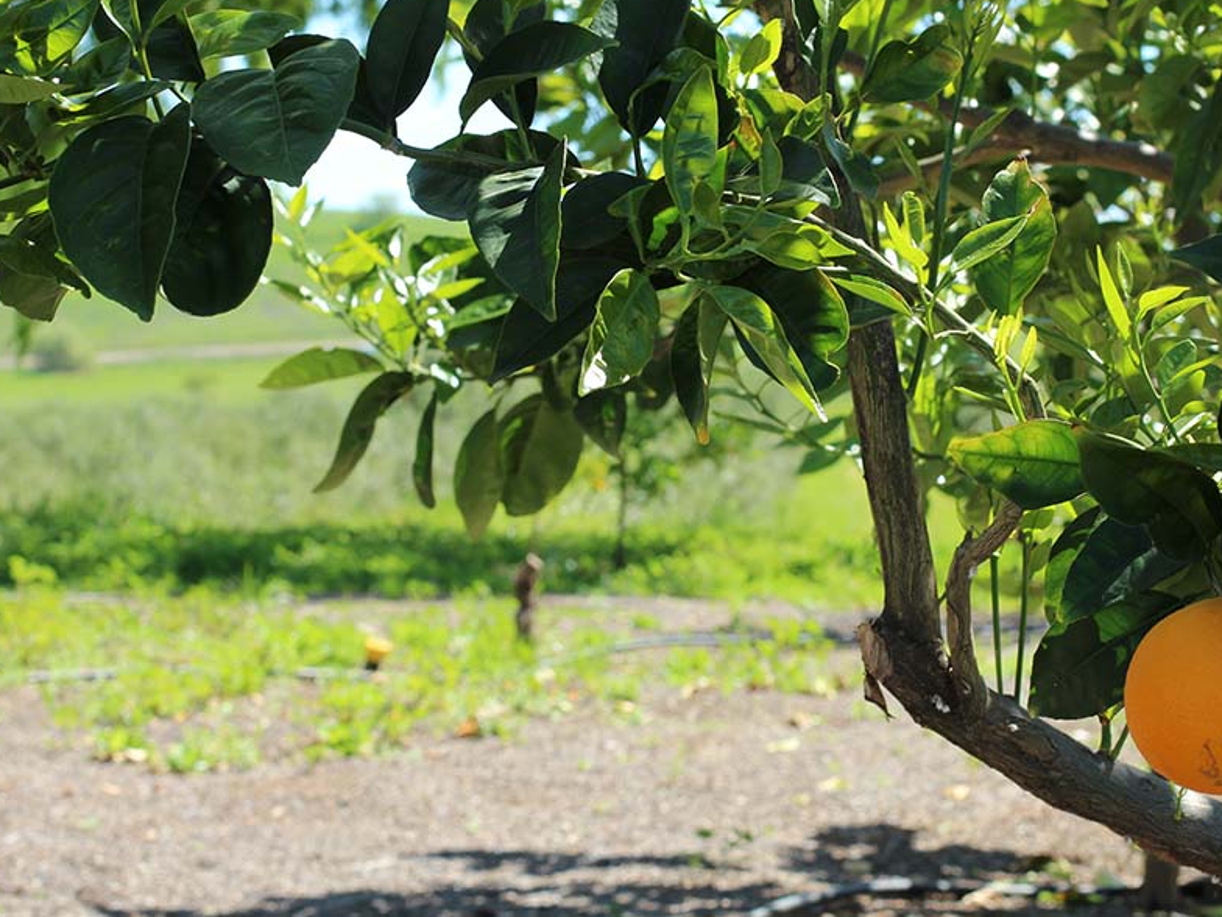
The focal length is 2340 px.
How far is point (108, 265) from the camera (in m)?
0.876
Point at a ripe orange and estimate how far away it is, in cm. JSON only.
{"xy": [1210, 705], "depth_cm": 96.0}
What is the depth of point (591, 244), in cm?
93.6
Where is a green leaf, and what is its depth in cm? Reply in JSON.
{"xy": [120, 203], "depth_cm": 88.3}
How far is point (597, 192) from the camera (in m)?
0.941
